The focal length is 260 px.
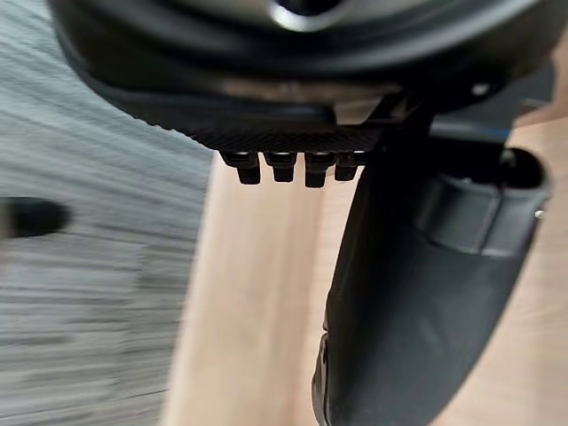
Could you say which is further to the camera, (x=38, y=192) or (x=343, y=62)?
(x=38, y=192)

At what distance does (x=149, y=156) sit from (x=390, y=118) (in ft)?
2.172

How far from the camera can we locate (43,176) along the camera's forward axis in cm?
47.9

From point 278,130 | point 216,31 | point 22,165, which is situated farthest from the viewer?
point 22,165

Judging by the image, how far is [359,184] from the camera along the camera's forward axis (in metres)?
0.060

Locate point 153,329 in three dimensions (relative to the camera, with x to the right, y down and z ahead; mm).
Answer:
(-319, 233, 597)

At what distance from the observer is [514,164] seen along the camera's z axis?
46mm

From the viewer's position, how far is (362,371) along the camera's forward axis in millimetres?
56

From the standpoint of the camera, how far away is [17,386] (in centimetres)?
44.5

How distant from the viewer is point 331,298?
0.069 m

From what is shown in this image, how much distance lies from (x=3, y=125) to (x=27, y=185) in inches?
4.18

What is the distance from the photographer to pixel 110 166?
0.550 meters

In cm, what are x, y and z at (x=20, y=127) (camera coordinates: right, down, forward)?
(-48.4, -17.3, 45.8)

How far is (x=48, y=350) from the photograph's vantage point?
478 mm

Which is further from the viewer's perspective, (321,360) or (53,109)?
(53,109)

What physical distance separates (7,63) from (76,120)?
5.12 inches

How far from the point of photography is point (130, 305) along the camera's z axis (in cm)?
56.7

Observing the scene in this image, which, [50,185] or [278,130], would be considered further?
[50,185]

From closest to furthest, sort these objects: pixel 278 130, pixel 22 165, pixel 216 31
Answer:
1. pixel 216 31
2. pixel 278 130
3. pixel 22 165

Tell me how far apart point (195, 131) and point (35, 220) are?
0.595 meters

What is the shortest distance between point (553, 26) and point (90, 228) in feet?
2.165

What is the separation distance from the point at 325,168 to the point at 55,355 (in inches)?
25.22

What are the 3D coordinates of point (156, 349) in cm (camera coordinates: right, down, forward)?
(-31.4, 27.8, 59.9)
